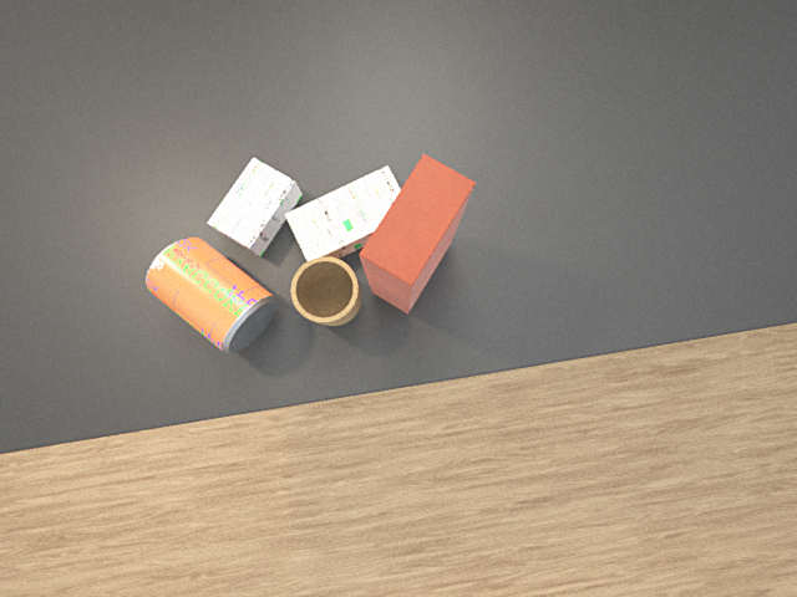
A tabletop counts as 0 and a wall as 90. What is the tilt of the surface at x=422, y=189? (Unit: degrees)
0

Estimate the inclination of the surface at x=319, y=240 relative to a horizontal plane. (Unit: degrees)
0

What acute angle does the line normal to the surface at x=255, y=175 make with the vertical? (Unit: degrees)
0

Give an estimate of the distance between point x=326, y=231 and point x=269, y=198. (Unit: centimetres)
7

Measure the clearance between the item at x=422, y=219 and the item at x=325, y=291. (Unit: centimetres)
1

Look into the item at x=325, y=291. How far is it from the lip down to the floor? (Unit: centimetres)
6

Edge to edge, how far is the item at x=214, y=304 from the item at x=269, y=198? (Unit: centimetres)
2

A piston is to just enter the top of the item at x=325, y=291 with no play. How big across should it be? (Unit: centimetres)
6

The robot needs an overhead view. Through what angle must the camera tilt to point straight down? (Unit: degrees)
9

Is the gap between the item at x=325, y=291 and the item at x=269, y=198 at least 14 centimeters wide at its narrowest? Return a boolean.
False

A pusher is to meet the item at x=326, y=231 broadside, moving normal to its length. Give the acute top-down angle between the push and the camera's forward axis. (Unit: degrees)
27

